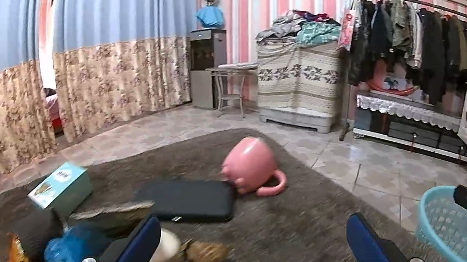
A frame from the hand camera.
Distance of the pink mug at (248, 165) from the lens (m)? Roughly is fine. 0.34 meters.
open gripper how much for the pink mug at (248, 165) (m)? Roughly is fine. 0.10 meters.
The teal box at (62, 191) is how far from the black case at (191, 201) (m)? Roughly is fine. 0.22 meters.
